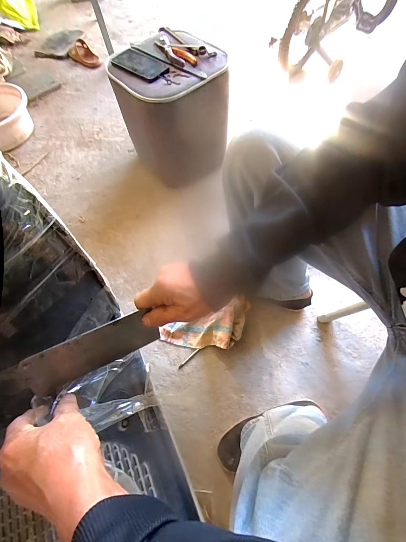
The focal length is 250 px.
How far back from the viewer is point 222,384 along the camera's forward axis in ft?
2.02

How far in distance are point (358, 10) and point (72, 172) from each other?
4.476 ft

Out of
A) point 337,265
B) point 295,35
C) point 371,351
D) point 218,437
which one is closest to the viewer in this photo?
point 337,265

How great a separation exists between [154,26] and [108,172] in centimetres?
92.0

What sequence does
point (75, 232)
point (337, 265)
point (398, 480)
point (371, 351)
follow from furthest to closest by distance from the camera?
1. point (75, 232)
2. point (371, 351)
3. point (337, 265)
4. point (398, 480)

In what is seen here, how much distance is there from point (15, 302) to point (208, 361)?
497 millimetres

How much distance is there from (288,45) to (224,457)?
1438 millimetres

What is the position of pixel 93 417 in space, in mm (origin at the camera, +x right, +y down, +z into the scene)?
(-126, 170, 285)

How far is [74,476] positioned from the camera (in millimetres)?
190

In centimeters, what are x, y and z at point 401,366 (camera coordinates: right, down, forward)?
(25.0, 12.1, 30.9)

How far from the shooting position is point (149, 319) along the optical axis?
0.30m

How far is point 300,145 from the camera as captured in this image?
206.5 centimetres

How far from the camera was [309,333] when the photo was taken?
670 mm

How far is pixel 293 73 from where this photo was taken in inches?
45.77

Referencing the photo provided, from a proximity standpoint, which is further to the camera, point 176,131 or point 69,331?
point 176,131

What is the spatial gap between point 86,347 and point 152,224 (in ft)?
2.00

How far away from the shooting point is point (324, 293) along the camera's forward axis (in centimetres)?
71.6

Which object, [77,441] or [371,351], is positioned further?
[371,351]

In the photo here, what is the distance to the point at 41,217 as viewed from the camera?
220mm

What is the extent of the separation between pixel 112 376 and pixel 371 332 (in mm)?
663

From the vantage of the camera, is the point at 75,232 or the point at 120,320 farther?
the point at 75,232

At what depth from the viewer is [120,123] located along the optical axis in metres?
1.01

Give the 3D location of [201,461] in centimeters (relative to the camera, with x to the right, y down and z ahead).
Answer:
(-0.4, 42.3, 54.8)
